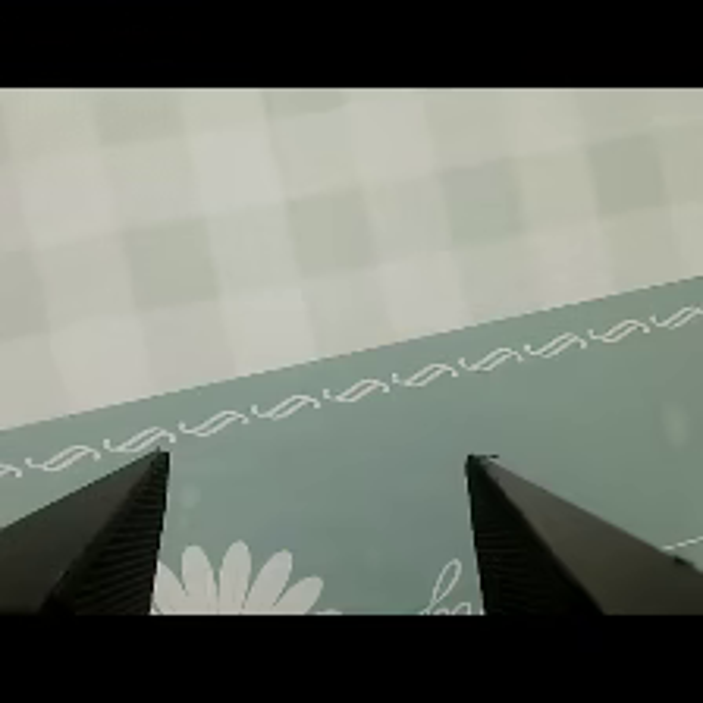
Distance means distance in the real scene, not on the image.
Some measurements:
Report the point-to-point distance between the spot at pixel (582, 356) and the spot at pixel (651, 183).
3.9 in
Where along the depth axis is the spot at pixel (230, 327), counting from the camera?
14.2 in
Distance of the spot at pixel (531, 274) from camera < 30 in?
Yep
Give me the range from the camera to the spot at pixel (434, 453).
14.7 in
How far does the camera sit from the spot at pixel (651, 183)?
15.5 in
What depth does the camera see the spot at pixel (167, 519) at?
13.8 in
